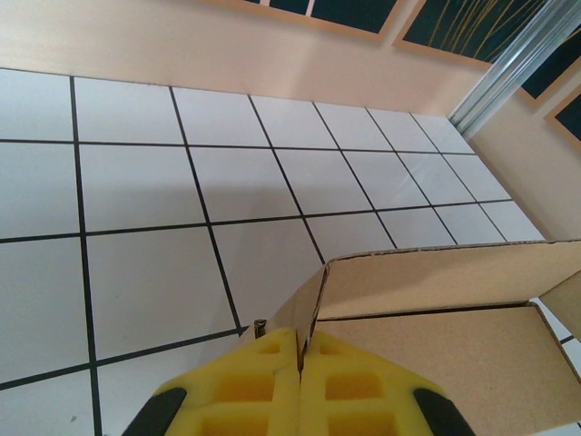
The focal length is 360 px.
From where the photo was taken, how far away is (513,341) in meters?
0.16

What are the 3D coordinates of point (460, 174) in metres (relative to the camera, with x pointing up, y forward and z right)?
(0.070, 0.553, 0.266)

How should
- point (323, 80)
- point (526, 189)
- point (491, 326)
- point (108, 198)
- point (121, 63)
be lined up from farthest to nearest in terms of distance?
1. point (526, 189)
2. point (323, 80)
3. point (121, 63)
4. point (108, 198)
5. point (491, 326)

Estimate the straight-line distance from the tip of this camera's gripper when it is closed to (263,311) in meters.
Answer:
0.20

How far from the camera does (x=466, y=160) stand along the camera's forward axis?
589 mm

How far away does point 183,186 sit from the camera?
0.34 m

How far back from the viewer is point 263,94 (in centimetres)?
47.7

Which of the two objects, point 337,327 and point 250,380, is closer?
point 250,380

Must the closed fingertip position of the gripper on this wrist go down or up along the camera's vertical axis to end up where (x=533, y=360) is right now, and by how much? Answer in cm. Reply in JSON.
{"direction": "down", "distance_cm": 2.9}

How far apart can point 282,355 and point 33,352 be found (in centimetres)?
21.7

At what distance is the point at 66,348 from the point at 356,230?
28.0 cm

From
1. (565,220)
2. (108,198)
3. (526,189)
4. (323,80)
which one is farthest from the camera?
(526,189)

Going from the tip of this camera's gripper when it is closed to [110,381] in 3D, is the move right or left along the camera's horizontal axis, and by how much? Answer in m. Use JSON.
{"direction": "left", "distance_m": 0.114}

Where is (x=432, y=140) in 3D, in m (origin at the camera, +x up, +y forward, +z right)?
(0.130, 0.585, 0.235)

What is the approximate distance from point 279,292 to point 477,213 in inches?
13.51

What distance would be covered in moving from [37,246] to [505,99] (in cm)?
68.9

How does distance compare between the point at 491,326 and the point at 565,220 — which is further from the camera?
the point at 565,220

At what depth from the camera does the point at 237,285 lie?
0.30m

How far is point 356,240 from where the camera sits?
1.251ft

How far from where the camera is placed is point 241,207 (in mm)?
349

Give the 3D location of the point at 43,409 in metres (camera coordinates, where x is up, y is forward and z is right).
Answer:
(-0.109, 0.205, -0.141)

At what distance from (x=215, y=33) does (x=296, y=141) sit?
150mm

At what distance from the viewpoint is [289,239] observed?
34.8 cm

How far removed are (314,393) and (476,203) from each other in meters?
0.53

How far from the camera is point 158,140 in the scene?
361 mm

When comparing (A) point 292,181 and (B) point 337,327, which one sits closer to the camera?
(B) point 337,327

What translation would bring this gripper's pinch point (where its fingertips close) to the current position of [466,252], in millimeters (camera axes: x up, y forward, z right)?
(24, 21, 55)
